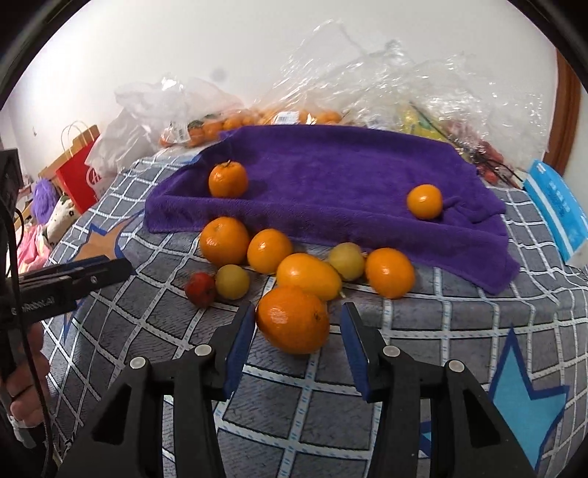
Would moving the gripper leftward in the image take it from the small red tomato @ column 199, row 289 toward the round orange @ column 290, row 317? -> no
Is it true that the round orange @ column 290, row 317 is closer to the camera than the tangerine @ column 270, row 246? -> yes
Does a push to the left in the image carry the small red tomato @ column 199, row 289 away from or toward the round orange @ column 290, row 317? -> away from
